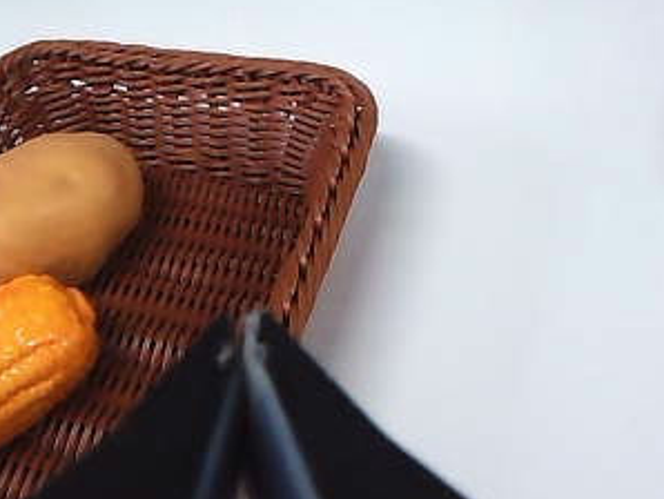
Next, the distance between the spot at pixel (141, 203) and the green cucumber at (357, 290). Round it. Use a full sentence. There isn't a green cucumber in this view.
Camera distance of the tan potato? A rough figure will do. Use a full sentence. In this image, the depth of the tan potato is roughly 393 millimeters.
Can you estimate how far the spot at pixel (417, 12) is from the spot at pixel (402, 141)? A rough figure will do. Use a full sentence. distance from the spot at pixel (402, 141) to the spot at pixel (417, 12) is roughly 108 millimeters
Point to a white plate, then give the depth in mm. This photo doesn't show any white plate.
